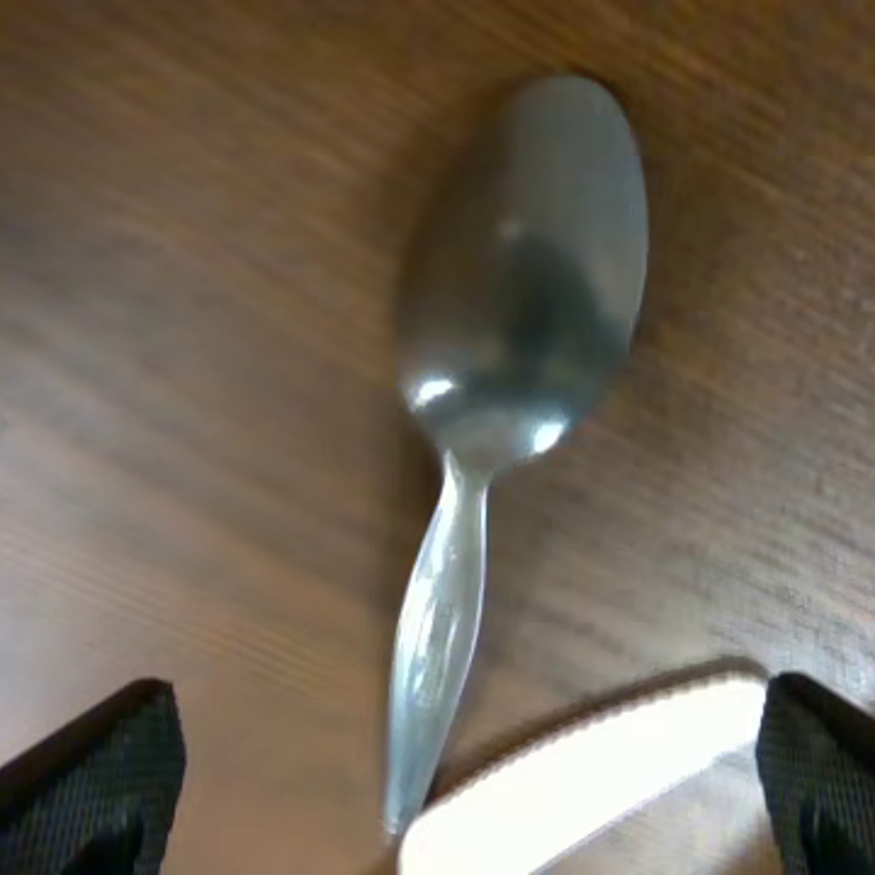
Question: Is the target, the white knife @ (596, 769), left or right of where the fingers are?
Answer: Right!

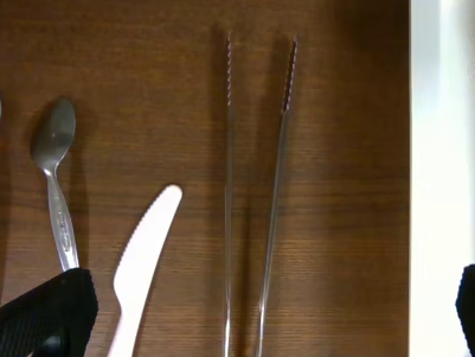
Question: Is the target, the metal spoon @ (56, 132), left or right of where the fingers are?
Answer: Left!

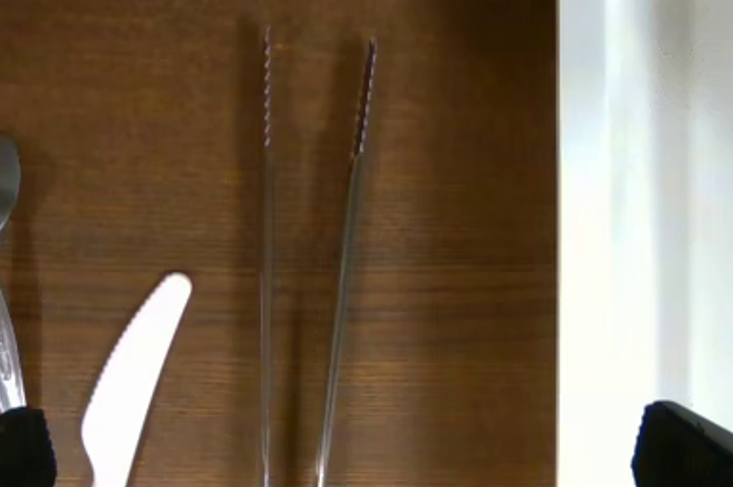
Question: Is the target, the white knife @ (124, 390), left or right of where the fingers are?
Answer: Left!

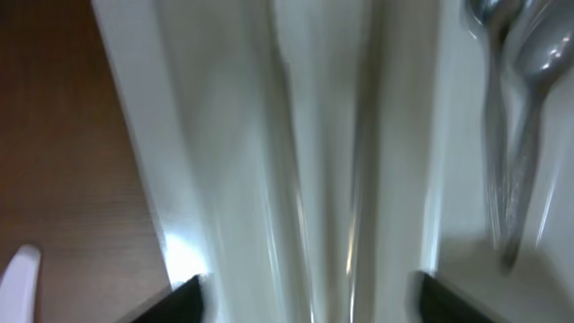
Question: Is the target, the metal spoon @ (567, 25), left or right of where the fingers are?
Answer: Right!

